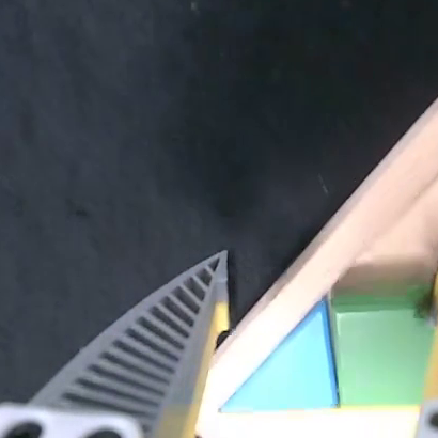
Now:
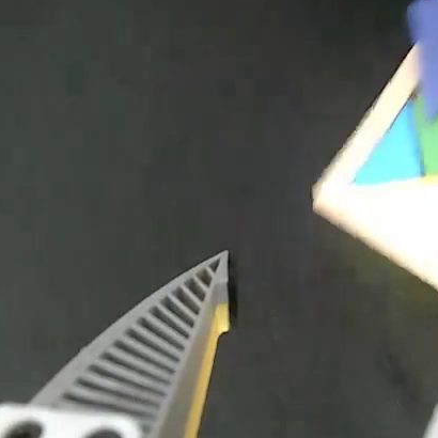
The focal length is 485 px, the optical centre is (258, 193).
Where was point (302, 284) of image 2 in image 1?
out of view
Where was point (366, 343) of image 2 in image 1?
out of view
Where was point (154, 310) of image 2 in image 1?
on the gripper
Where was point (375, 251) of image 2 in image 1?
out of view
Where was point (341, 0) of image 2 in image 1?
[240, 117]
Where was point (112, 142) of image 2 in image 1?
out of view
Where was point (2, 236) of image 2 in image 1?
out of view
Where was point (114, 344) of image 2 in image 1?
on the gripper
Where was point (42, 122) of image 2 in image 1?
out of view
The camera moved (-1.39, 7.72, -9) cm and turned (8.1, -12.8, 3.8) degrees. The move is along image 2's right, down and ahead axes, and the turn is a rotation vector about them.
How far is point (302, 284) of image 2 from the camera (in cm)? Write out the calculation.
In image 1: out of view, so can't triangulate
Estimated depth: about 23.4 cm
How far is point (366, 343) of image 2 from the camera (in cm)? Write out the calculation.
In image 1: out of view, so can't triangulate
Estimated depth: about 23.3 cm
